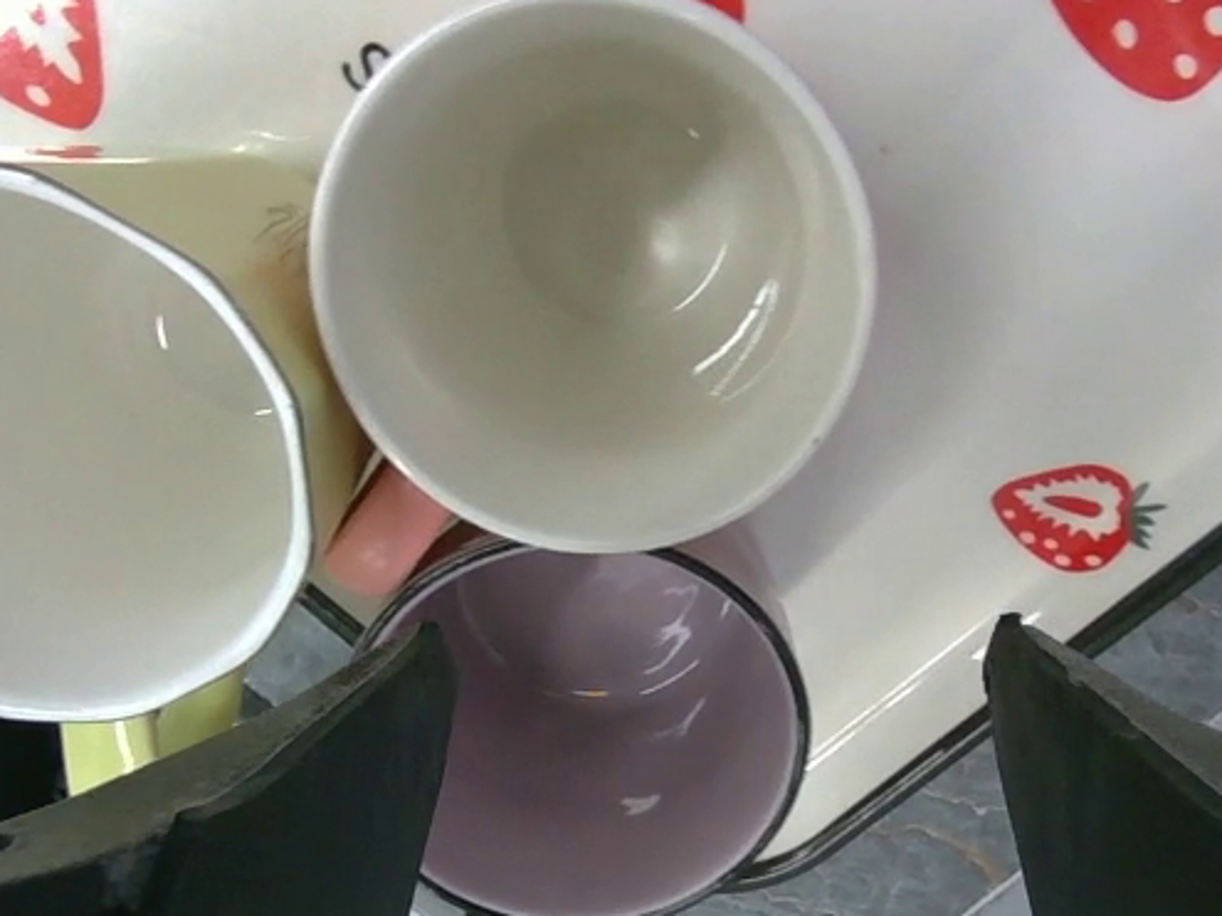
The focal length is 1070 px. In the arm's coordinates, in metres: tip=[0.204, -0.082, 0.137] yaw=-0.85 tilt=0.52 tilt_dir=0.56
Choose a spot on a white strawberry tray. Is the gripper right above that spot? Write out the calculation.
White strawberry tray: pixel (1161, 332)
Where the gripper would land: (700, 537)
Offset right in the image ≈ 0.122 m
Offset up in the image ≈ 0.018 m
Image right, in the arm's axes = (cos(yaw), sin(yaw)) = (cos(-0.85), sin(-0.85)) = (0.660, -0.751)
Image up, in the arm's axes = (-sin(yaw), cos(yaw)) = (0.751, 0.660)
Move = offset right * image right + offset up * image up = 0.122 * (0.660, -0.751) + 0.018 * (0.751, 0.660) = (0.094, -0.080) m
Target = tip + move = (0.204, -0.082) + (0.094, -0.080) = (0.298, -0.162) m
Distance to move = sqrt(0.094^2 + (-0.080)^2) = 0.123 m
Lined up (within 0.02 m)? 0.123 >= 0.02, so no
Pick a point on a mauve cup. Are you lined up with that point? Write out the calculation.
Mauve cup: pixel (630, 719)
Where the gripper would land: (700, 537)
Offset right in the image ≈ -0.015 m
Offset up in the image ≈ -0.079 m
Image right, in the arm's axes = (cos(yaw), sin(yaw)) = (cos(-0.85), sin(-0.85)) = (0.660, -0.751)
Image up, in the arm's axes = (-sin(yaw), cos(yaw)) = (0.751, 0.660)
Move = offset right * image right + offset up * image up = -0.015 * (0.660, -0.751) + (-0.079) * (0.751, 0.660) = (-0.069, -0.041) m
Target = tip + move = (0.204, -0.082) + (-0.069, -0.041) = (0.135, -0.123) m
Distance to move = sqrt((-0.069)^2 + (-0.041)^2) = 0.080 m
Lined up (within 0.02 m)? 0.080 >= 0.02, so no
